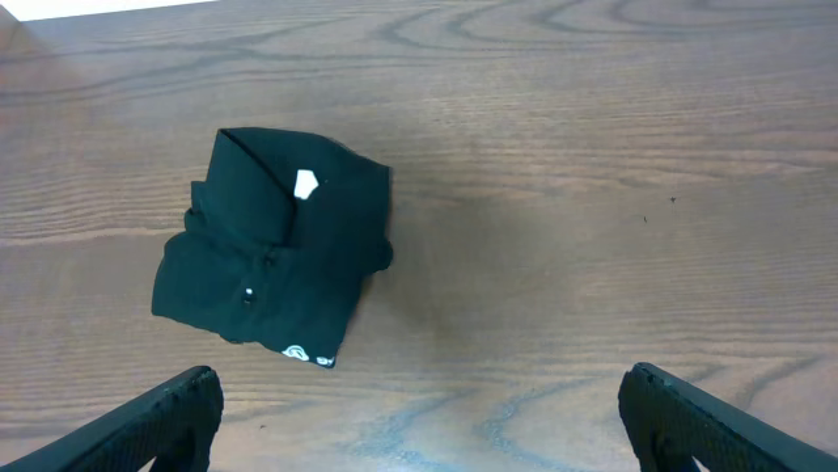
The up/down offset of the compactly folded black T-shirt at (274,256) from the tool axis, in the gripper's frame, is 11 centimetres down.
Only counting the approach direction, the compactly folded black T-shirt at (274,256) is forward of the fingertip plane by 25 centimetres.
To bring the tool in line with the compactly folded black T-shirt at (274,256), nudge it left.
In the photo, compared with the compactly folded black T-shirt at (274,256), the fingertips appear lower.
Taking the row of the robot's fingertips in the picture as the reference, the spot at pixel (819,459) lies below it.
